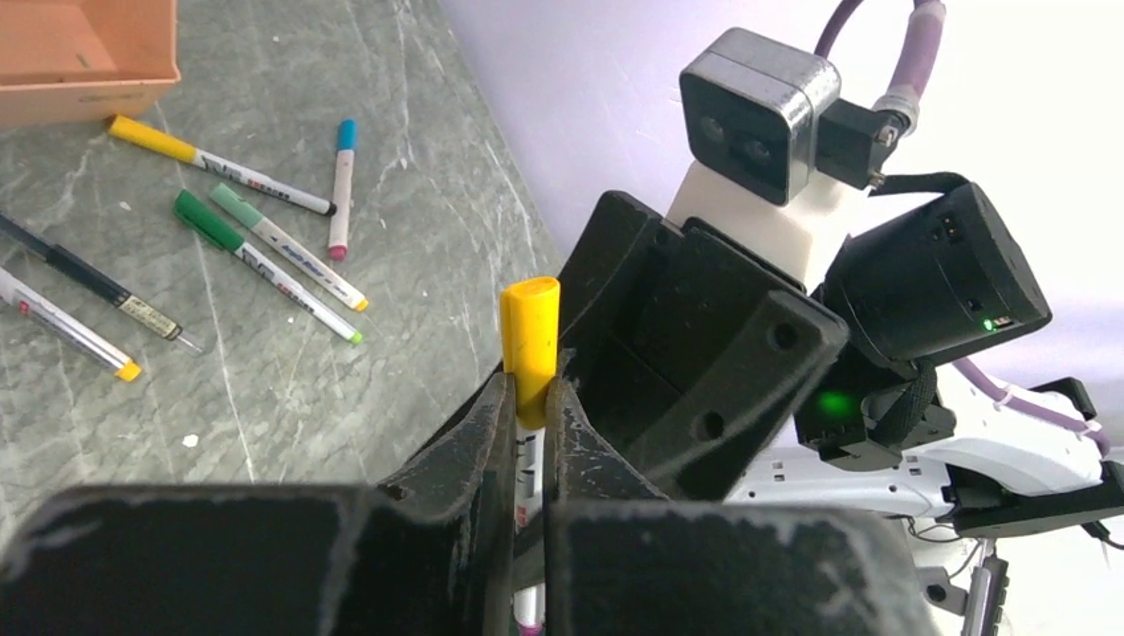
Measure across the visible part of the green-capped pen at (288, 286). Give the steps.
Real span ≈ 13.9 cm
Edge pixels: (177, 199), (358, 342)
Apparent span = sqrt((358 - 177)^2 + (342 - 199)^2) = 231 px
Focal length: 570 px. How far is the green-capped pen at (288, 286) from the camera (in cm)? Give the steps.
Depth = focal length * real span / apparent span = 570 * 13.9 / 231 = 34.3 cm
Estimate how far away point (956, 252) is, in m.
0.201
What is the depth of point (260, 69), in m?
0.403
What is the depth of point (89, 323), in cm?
27.7
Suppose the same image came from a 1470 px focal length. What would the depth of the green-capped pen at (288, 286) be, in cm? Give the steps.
Depth = focal length * real span / apparent span = 1470 * 13.9 / 231 = 88.5 cm
